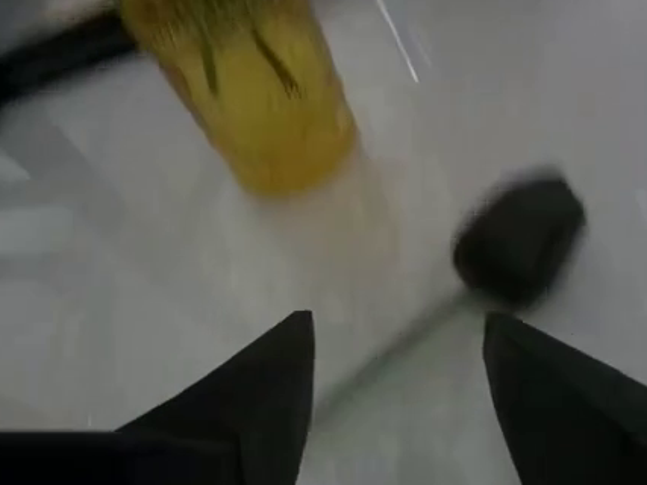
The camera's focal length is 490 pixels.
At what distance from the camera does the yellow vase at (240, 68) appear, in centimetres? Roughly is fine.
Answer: about 18 centimetres
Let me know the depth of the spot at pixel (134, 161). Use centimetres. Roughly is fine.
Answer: about 27 centimetres
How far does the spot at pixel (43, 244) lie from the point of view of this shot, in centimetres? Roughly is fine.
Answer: about 26 centimetres
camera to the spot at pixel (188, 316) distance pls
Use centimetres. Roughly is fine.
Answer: about 20 centimetres
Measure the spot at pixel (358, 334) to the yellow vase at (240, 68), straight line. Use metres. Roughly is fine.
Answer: about 0.10 metres
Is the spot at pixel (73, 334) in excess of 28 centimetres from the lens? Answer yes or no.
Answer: no
